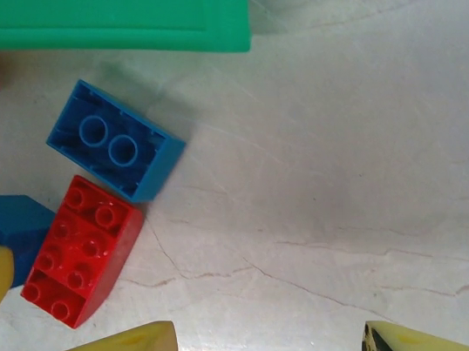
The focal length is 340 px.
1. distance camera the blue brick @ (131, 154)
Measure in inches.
5.8 inches
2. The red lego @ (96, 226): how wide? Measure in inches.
1.4 inches
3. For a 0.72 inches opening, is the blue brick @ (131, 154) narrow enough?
No
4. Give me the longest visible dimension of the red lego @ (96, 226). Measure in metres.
0.060 metres
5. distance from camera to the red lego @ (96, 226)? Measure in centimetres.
15.1 centimetres
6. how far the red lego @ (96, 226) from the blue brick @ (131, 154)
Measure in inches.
1.4 inches
